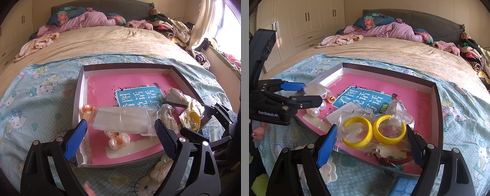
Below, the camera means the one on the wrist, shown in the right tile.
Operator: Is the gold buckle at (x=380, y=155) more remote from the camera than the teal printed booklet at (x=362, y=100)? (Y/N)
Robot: N
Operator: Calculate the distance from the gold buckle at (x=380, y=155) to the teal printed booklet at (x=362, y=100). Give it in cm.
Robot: About 12.7 cm, straight-line.
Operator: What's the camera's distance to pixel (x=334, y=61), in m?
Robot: Estimated at 0.433 m.
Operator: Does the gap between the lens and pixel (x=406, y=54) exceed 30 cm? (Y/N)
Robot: Y
